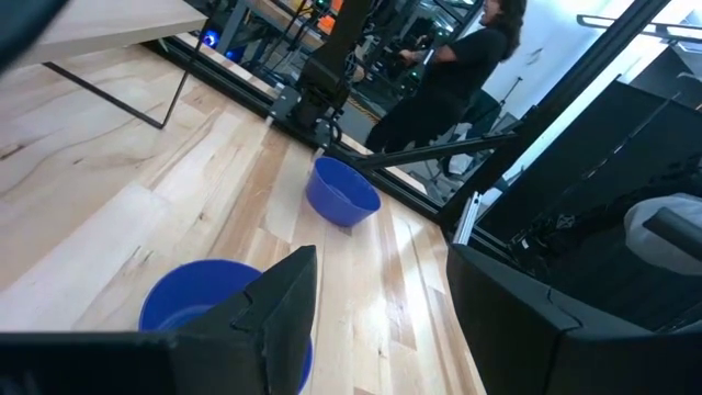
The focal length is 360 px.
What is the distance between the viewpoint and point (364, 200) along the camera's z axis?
1.942ft

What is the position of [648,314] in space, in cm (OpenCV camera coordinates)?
(154.5, 59.1, 183.7)

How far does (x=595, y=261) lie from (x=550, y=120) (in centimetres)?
195.8

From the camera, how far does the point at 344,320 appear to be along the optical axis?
0.387 metres

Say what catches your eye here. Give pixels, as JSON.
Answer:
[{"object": "person", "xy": [461, 66]}]

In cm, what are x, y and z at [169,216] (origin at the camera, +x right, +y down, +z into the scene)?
(-18.2, 1.5, 34.9)

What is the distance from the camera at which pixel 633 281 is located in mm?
1945

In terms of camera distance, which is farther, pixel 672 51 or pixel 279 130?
pixel 672 51

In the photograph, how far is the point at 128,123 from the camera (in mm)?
422

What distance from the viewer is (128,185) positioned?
34.9cm

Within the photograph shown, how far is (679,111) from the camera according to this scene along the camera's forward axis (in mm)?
2141

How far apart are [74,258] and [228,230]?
14.2cm

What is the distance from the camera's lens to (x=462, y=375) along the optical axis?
0.433 meters

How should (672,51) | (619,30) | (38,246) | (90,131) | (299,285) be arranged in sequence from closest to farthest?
(299,285) → (38,246) → (90,131) → (619,30) → (672,51)

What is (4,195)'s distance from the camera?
26.9 centimetres

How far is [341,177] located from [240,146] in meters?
0.170

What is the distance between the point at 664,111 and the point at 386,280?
266.5cm

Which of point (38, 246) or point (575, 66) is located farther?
point (575, 66)
